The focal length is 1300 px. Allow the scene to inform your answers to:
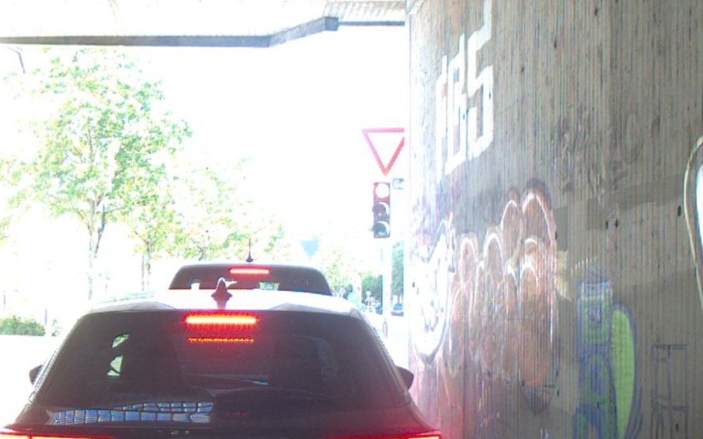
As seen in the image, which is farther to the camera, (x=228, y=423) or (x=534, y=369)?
(x=534, y=369)

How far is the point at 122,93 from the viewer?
5708cm

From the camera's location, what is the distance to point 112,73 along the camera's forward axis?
54380 millimetres

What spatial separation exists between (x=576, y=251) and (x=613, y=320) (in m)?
0.94

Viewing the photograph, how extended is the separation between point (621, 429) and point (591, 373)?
2.35ft

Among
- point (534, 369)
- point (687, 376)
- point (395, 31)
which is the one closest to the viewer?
point (687, 376)

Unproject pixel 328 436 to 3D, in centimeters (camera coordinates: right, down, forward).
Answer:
(-8, 69, 433)

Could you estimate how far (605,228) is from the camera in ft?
25.5

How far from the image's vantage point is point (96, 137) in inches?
2128

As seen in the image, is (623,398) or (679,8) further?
(623,398)

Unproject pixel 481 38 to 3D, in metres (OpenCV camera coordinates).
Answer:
(1.13, -1.51, 11.63)

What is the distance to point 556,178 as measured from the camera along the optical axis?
898 centimetres

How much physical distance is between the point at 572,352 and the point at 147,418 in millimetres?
4725

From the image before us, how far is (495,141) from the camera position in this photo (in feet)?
36.0

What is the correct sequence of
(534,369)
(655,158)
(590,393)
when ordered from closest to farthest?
(655,158)
(590,393)
(534,369)

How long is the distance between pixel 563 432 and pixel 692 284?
254cm

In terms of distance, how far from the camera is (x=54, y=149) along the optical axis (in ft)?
175

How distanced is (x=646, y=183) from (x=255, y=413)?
133 inches

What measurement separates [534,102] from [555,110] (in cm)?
61

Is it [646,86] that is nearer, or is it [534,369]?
[646,86]

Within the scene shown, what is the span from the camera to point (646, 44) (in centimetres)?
713

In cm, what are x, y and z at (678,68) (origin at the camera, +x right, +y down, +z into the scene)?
(162, -71, 662)

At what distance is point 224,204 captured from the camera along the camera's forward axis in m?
77.9
